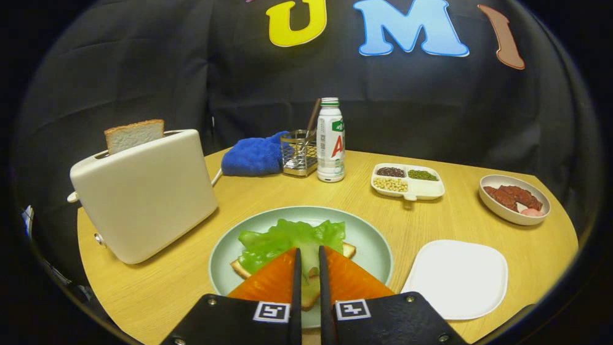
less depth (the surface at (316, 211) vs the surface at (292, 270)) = The surface at (292, 270).
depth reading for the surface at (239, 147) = 53 cm.
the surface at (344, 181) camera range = 46 cm.
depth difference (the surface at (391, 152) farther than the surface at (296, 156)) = 14 cm.
